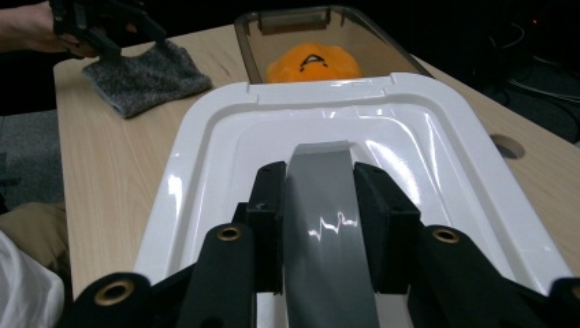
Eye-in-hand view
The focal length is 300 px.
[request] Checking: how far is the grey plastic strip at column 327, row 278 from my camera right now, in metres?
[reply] 0.071m
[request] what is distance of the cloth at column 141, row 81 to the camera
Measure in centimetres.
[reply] 44.1cm
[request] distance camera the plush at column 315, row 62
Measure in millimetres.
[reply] 324mm
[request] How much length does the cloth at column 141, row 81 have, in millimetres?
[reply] 143mm
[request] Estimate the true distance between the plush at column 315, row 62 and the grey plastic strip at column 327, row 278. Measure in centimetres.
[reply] 28.9cm
